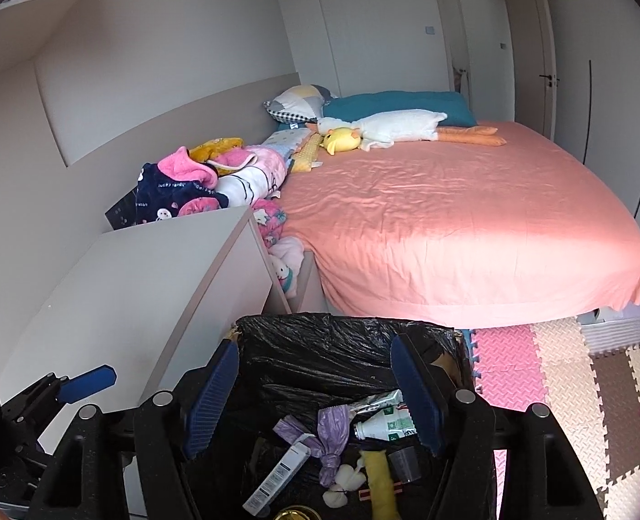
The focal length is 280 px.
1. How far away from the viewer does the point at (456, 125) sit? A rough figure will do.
It's about 57 inches away.
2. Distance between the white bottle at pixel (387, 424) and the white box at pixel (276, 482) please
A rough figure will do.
I get 8 inches.
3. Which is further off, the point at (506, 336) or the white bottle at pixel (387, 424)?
The point at (506, 336) lies farther out.
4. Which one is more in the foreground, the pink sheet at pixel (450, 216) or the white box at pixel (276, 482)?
The white box is the nearer one.
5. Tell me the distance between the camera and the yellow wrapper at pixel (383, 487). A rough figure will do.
I'd say 12 inches.
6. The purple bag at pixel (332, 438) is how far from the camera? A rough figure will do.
Roughly 15 inches.
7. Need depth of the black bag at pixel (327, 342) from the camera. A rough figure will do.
15 inches from the camera.
